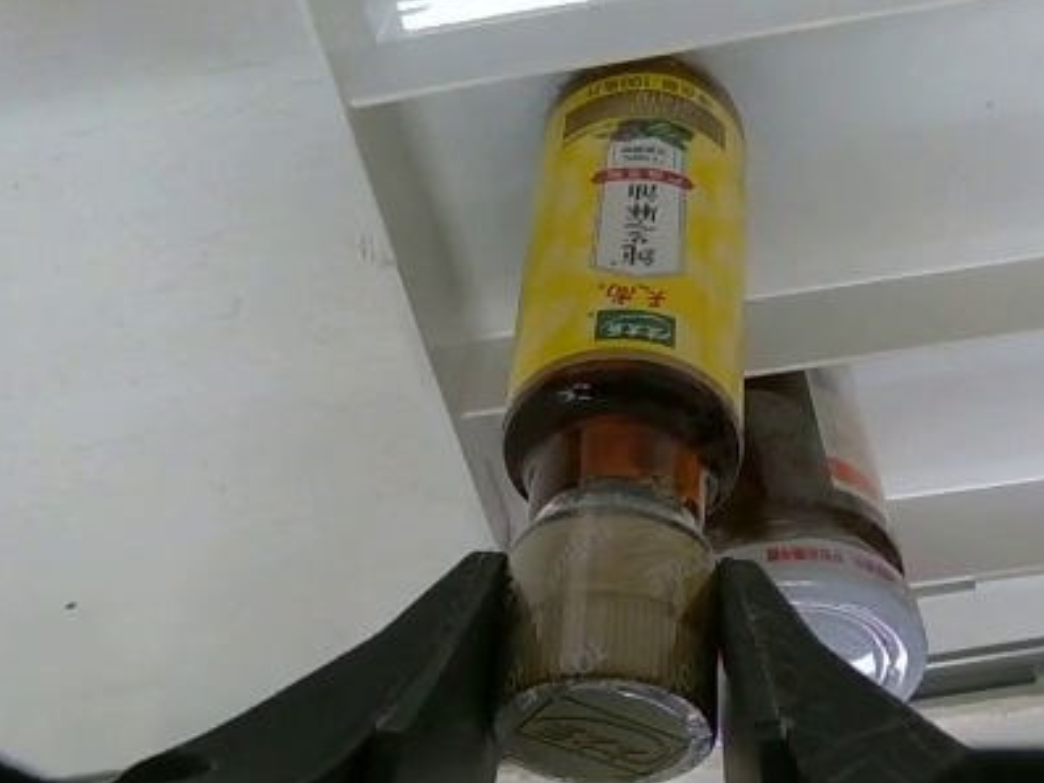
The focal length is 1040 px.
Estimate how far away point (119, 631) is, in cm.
35.3
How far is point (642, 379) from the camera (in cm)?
14.8
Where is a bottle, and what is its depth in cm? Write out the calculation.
Position in the image: (621, 440)
Edges: (506, 418), (740, 424)
Apparent size = √((740 - 506)² + (424 - 418)²) = 234 px
Actual size ≈ 3.5 cm
Distance from the camera = focal length × actual size / apparent size = 1040 × 3.5 / 234 = 15.6 cm
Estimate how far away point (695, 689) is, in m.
0.121
